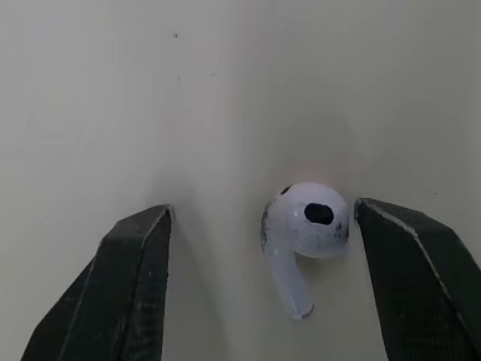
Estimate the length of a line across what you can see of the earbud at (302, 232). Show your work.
Physical size ≈ 2.3 cm
Endpoints: (275, 282), (328, 186)
Size in pixels = √((328 - 275)² + (282 - 186)²) = 110 px
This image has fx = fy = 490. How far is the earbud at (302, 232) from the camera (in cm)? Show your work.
Distance = focal length · physical size / size in pixels = 490 · 2.3 / 110 = 10.2 cm
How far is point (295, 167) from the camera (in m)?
0.10
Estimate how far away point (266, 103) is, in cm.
10.0
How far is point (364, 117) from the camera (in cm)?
10.1
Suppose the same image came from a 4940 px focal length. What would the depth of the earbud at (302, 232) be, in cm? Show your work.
Distance = focal length · physical size / size in pixels = 4940 · 2.3 / 110 = 103.3 cm
